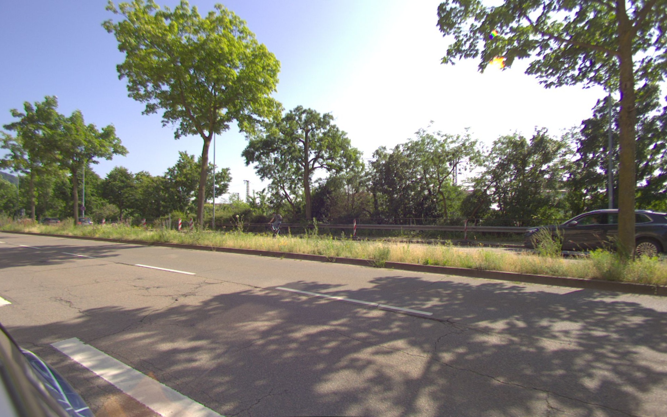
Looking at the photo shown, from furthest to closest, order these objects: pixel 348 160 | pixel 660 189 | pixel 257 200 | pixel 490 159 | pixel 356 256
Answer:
pixel 257 200, pixel 348 160, pixel 490 159, pixel 660 189, pixel 356 256

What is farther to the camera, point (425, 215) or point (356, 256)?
point (425, 215)

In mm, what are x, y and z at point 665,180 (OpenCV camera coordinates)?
(16033, -1263, 16504)

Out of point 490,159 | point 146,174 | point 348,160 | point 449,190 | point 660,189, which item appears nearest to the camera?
point 660,189

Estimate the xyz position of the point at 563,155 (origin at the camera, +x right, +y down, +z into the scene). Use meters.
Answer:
(13.09, -2.82, 19.32)

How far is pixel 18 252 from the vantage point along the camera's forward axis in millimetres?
14365

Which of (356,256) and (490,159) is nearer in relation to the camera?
(356,256)

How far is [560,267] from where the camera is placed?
685cm

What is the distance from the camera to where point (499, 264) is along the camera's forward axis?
24.7 ft

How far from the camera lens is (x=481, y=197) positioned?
23026 mm

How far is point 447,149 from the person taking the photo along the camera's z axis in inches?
871

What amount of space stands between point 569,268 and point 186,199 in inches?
1730

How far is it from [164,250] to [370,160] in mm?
15953

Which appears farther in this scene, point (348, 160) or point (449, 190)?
point (348, 160)

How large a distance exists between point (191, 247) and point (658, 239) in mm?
16120

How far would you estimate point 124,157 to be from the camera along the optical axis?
85.3 ft

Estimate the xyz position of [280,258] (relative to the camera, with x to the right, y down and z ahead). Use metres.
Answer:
(-1.48, 1.53, 10.61)

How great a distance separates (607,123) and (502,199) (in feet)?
20.8

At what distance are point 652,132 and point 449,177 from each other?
33.8 ft

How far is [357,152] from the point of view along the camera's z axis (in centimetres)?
2850

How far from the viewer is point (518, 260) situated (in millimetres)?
7759

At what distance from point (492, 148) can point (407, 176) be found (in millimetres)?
6036

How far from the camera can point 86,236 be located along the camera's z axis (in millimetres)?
20959
